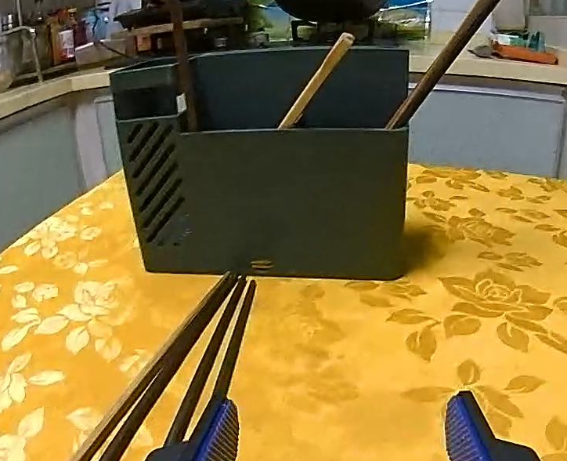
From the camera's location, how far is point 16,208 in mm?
998

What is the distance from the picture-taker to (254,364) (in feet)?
0.907

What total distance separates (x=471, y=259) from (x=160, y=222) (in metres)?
0.248

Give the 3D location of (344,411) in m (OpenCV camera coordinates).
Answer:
(0.030, 0.093, 0.235)

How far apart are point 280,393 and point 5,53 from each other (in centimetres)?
149.3

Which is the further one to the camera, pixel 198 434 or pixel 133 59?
pixel 133 59

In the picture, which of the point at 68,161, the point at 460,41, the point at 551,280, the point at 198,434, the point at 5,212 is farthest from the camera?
the point at 68,161

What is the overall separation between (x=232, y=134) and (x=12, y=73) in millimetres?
1313

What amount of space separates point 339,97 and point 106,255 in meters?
0.249

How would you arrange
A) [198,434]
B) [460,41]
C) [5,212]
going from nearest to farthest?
[198,434] → [460,41] → [5,212]

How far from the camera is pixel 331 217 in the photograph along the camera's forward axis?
33.6 cm

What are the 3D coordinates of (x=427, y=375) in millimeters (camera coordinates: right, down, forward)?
(80, 80, 254)

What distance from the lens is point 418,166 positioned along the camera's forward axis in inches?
22.80

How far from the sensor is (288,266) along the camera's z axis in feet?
1.184

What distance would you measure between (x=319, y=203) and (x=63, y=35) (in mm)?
1422

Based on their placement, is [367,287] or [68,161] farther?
[68,161]

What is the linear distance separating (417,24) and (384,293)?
130.9cm

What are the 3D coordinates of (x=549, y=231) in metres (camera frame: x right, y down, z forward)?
(0.248, -0.004, 0.406)

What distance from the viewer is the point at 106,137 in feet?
3.897

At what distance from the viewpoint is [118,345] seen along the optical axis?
0.988 ft

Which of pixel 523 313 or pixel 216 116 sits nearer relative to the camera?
pixel 523 313

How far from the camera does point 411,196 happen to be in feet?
1.634

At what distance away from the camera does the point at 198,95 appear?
1.171 feet
